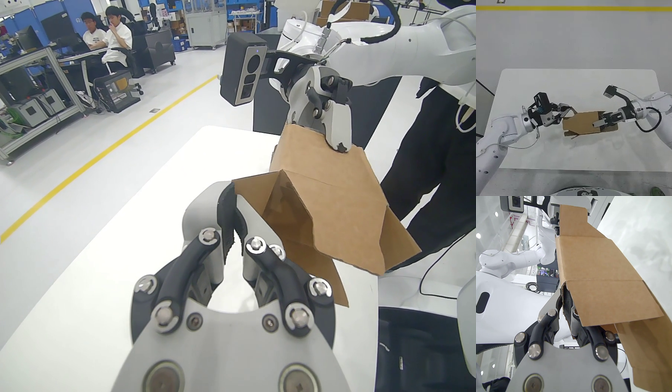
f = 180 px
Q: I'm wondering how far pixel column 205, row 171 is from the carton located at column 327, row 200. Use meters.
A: ~0.45 meters
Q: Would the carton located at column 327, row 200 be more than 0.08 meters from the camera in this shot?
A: Yes
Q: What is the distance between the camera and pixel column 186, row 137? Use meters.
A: ~1.91 meters
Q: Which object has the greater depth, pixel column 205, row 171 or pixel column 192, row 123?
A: Pixel column 192, row 123
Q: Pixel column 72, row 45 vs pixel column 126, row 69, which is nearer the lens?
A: Pixel column 72, row 45
